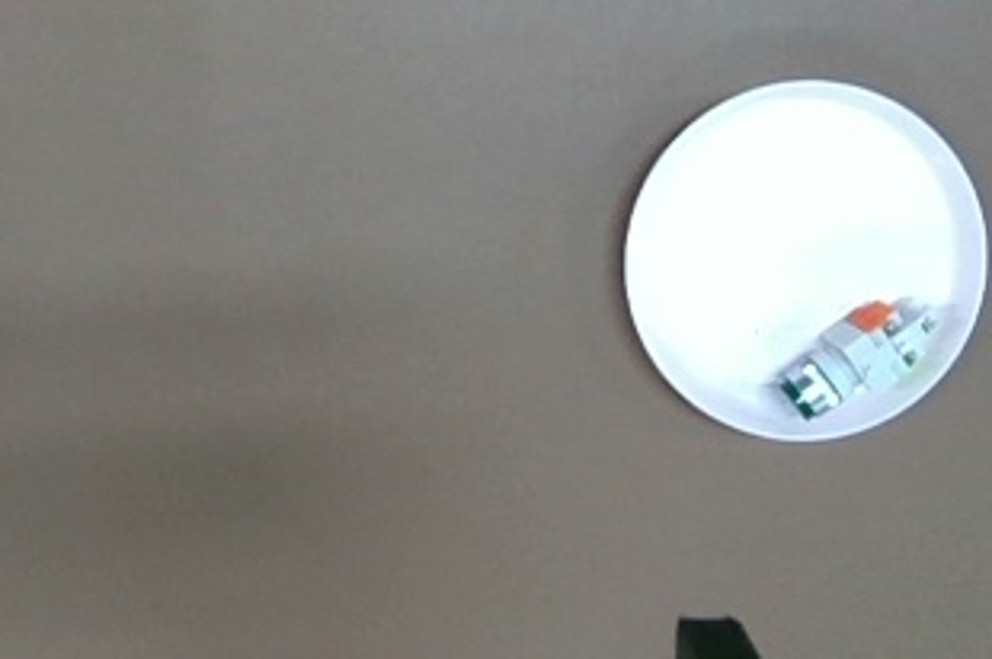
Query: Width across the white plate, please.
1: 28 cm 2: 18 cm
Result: 2
